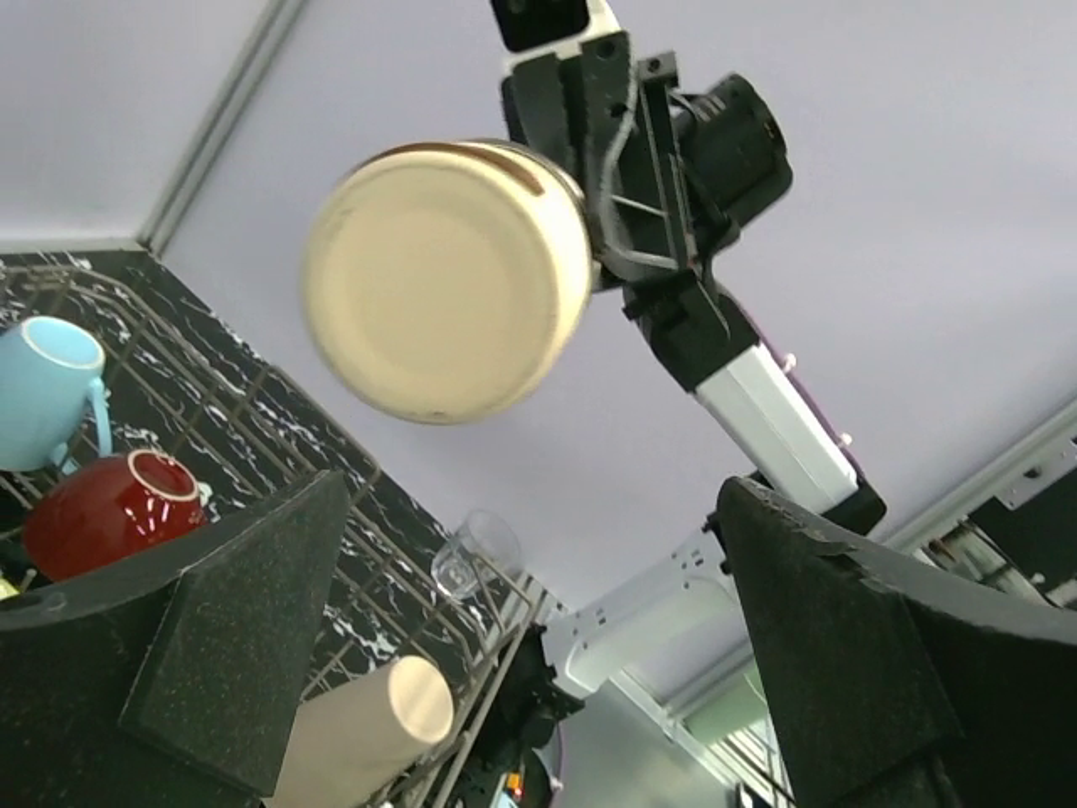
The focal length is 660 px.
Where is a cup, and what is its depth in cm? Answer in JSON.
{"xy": [125, 504], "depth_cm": 46.3}
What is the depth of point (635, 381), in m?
0.866
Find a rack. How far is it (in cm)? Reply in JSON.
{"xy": [211, 413], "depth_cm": 76.7}
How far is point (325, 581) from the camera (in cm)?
13.9
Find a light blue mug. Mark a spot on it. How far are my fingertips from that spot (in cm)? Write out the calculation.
Where the fingertips would meet: pixel (532, 495), depth ≈ 14.9 cm
Light blue mug: pixel (51, 361), depth ≈ 48.0 cm
Forward = object depth - fingertip depth = 48.0 - 14.9 = 33.1 cm
Right of the fingertips ≈ -36.0 cm
Down from the fingertips ≈ -5.6 cm
Straight-line distance = √(forward² + right² + down²) = √(33.1² + (-36.0)² + (-5.6)²) = 49.2 cm
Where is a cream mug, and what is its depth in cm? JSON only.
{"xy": [450, 268], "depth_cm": 14.7}
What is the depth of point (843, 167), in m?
0.737
